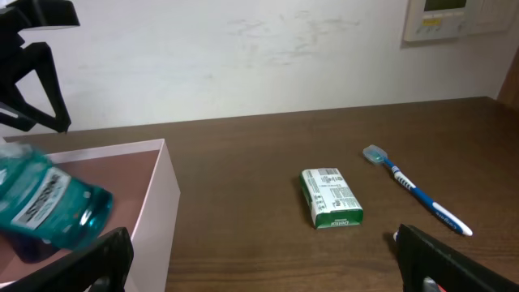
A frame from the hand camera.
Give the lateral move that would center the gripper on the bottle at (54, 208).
Left 8.4in
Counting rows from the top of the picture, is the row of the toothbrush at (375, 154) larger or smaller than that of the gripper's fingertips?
Smaller
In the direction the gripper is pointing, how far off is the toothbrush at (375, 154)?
12.1in
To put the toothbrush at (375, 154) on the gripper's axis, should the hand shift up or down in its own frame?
Down
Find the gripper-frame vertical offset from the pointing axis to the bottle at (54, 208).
Down 4.0in
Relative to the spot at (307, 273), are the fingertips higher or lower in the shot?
Higher
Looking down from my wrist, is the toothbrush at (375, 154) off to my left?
No
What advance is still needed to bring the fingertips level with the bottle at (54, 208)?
5.8in
